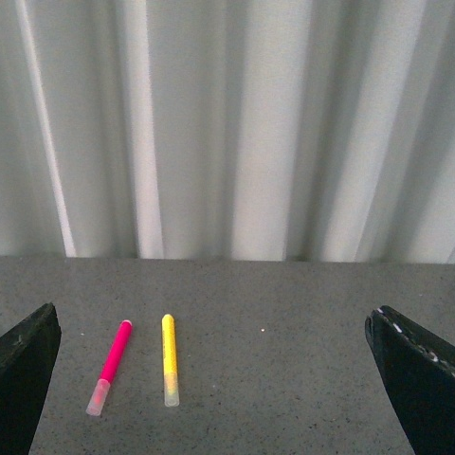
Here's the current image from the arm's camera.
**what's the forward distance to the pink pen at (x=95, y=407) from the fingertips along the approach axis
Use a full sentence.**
The approach depth from the fingertips to the pink pen is about 17.3 centimetres.

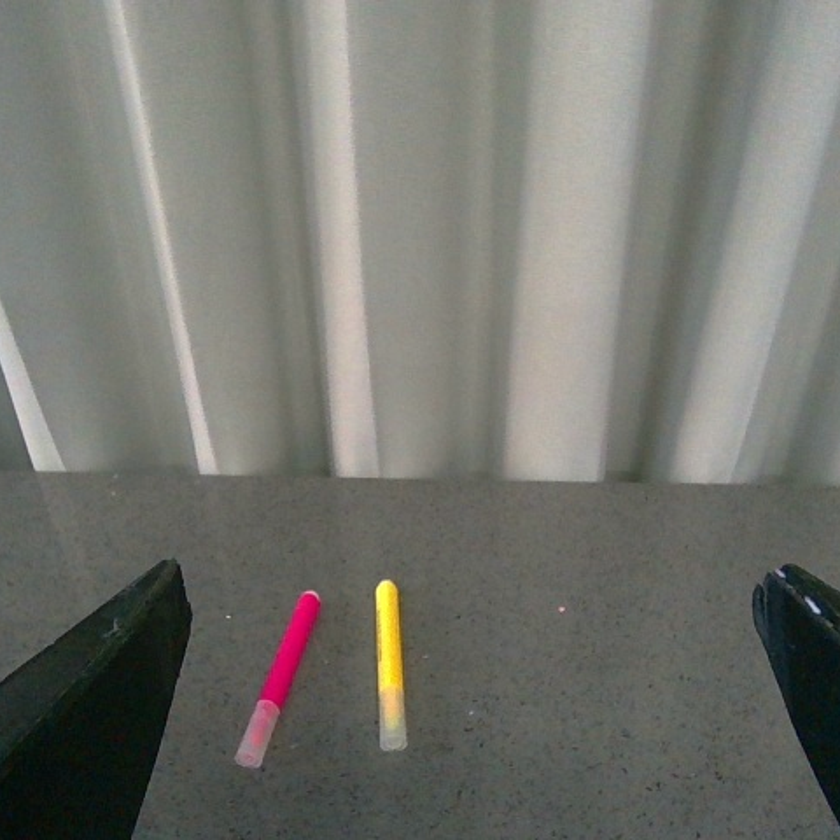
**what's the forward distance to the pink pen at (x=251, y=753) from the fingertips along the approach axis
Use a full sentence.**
The approach depth from the fingertips to the pink pen is about 17.6 centimetres.

